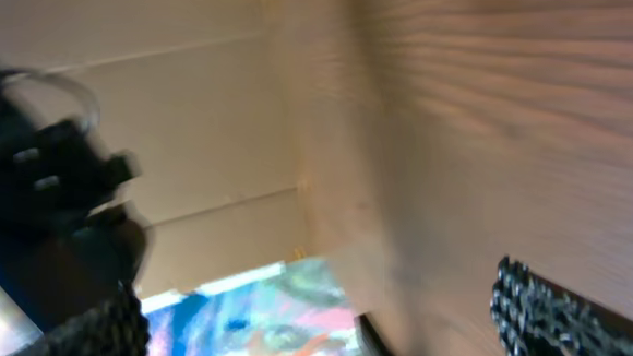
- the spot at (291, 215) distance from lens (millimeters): 956
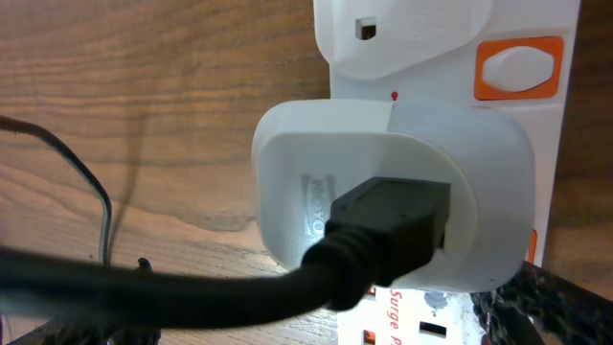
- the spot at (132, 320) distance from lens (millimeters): 34
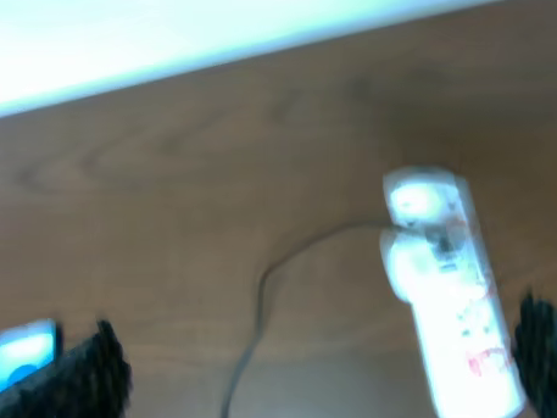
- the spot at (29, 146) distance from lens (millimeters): 522
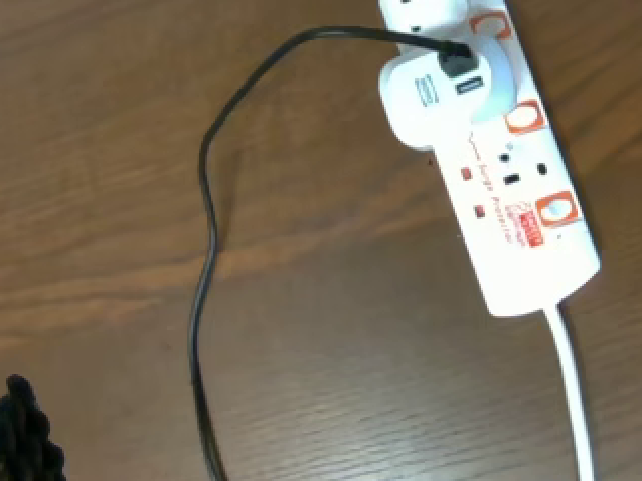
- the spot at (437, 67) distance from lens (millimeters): 328
